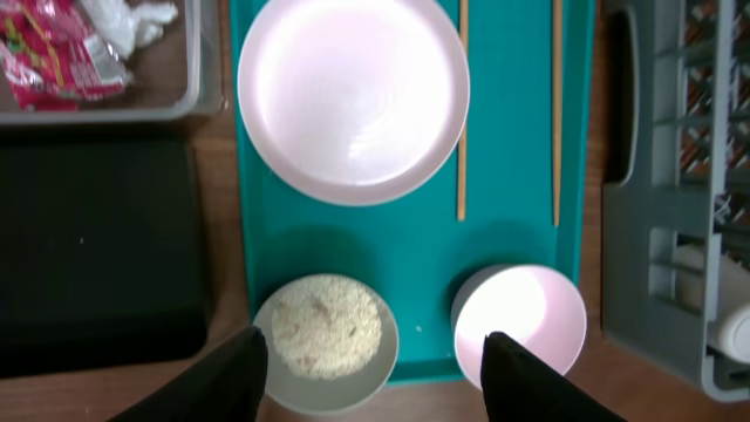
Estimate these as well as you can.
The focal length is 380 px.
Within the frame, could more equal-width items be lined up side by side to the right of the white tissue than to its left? yes
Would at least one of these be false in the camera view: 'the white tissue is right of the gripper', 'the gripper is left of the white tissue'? yes
